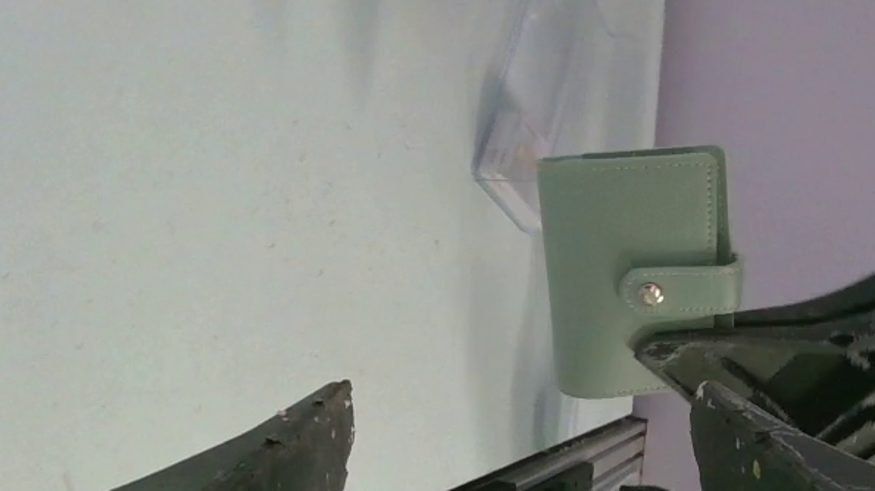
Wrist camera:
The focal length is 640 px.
Question: How far must you still advance to be level with the card holder seen at (x=643, y=268) (cm)? Roughly is fine. Write numbers in words.
Answer: nine centimetres

Question: With respect to the gripper, is the card holder seen at (x=643, y=268) located on the left or on the right?
Answer: right

